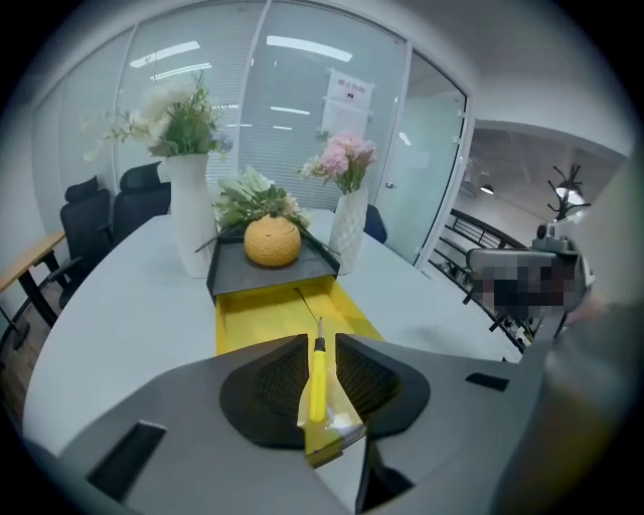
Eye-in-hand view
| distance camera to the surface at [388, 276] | 15.6 inches. |
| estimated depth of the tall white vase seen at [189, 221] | 8.6 inches. |
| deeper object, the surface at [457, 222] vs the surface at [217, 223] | The surface at [457, 222]. |
